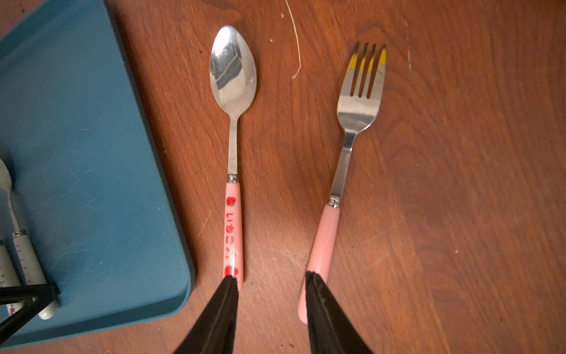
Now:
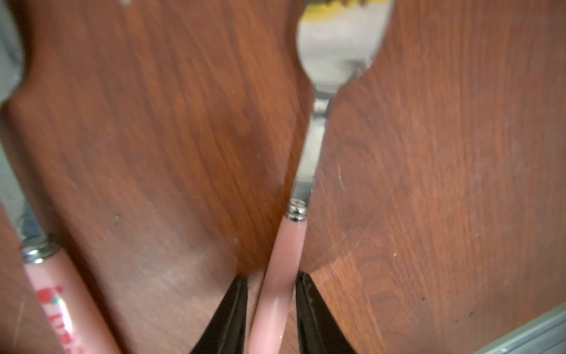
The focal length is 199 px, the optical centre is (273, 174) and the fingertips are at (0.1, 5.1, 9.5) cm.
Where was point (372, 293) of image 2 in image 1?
[433, 287]
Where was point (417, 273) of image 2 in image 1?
[487, 282]
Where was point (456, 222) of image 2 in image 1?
[529, 235]
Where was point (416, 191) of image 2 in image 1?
[473, 193]
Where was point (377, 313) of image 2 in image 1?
[441, 314]
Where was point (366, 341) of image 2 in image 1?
[430, 346]
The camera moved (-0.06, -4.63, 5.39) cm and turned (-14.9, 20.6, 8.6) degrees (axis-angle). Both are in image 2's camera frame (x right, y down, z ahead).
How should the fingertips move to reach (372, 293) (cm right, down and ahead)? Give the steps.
Same point in image 1: (433, 287)
Lens distortion: small
Without the rotation = (433, 287) rotated by (14.9, -20.6, -8.6) degrees = (338, 199)
Parallax in y = 199 - 293 = -94 px
Pixels from centre = 199 - 174 = 25 px
Depth = (focal length * move down - pixels from centre * move ahead) / parallax = (199 * (-4.63) - 25 * 5.39) / (-94) = (-921.37 - 134.75) / (-94) = -1056.12 / (-94) = 11.2 cm
Right of the camera ≈ 5.6 cm
Down from the camera ≈ 6.3 cm
From the fingertips = (right, down, depth) - fingertips = (5.6, 6.3, 11.2) - (0.1, 5.1, 9.5) = (5.5, 1.2, 1.7) cm
Between the fingers? no
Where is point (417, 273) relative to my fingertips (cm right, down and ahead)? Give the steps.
Same point in image 1: (487, 282)
Lens distortion: small
Without the rotation = (487, 282) rotated by (14.9, -20.6, -8.6) degrees = (370, 187)
Parallax in y = 187 - 273 = -86 px
Pixels from centre = 187 - 174 = 13 px
Depth = (focal length * move down - pixels from centre * move ahead) / parallax = (199 * (-4.63) - 13 * 5.39) / (-86) = (-921.37 - 70.07) / (-86) = -991.44 / (-86) = 11.5 cm
Right of the camera ≈ 8.4 cm
Down from the camera ≈ 5.4 cm
From the fingertips = (right, down, depth) - fingertips = (8.4, 5.4, 11.5) - (0.1, 5.1, 9.5) = (8.3, 0.3, 2.0) cm
Between the fingers? no
